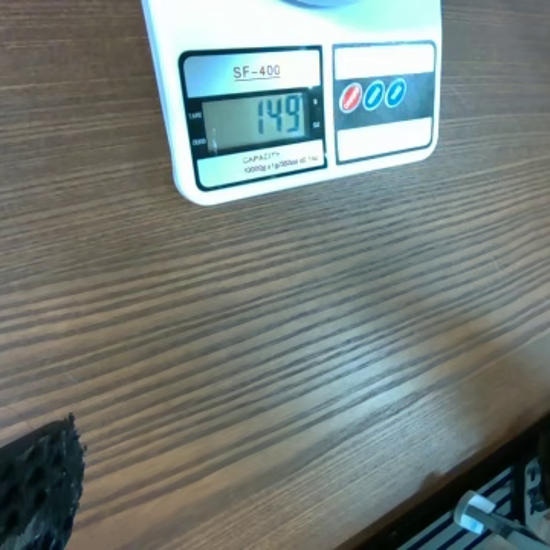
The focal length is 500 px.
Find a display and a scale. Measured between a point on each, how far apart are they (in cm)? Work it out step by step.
Display: at (249, 121), depth ≈ 21.2 cm
Scale: at (300, 81), depth ≈ 21.9 cm
Difference in the image plane ≈ 2.9 cm
Depth difference = 21.9 - 21.2 = 0.7 cm
Straight-line distance = sqrt(difference in the image plane^2 + depth difference^2) = sqrt(2.9^2 + 0.7^2) = 3.0 cm
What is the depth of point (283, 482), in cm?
28.7
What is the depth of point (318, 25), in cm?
21.6
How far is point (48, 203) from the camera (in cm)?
19.2
